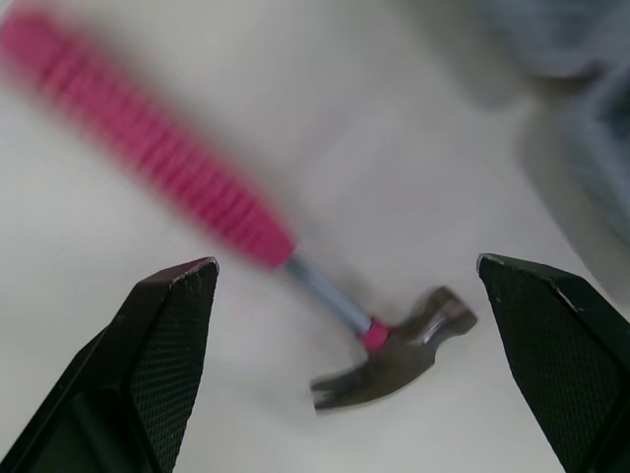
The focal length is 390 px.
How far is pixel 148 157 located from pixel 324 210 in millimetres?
60

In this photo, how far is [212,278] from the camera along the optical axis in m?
0.10

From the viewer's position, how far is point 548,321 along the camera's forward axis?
0.237 ft

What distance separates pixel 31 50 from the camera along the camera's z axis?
0.10 m

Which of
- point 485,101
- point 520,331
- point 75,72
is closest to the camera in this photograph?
point 520,331

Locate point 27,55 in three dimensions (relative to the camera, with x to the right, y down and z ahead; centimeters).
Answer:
(-7.7, -4.8, 10.2)

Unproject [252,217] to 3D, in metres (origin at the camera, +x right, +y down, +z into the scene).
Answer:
(-0.021, -0.007, 0.126)

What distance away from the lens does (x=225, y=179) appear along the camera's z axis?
4.86 inches

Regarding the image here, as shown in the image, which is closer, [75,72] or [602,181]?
[75,72]

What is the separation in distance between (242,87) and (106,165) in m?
0.05

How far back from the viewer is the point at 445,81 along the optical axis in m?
0.13

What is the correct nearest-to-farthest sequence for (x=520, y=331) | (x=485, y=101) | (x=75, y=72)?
(x=520, y=331), (x=75, y=72), (x=485, y=101)

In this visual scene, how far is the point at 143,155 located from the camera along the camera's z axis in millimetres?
115

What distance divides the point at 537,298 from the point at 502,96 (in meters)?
0.08

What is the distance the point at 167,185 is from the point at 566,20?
133 mm

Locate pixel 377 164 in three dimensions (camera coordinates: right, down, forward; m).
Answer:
(0.022, -0.026, 0.136)

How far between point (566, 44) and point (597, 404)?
0.358ft

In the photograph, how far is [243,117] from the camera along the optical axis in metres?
0.12

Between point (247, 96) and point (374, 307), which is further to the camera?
point (374, 307)

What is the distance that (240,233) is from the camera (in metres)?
0.13

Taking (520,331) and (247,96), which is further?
(247,96)

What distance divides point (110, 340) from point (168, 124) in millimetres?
75

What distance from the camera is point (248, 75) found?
0.396 feet
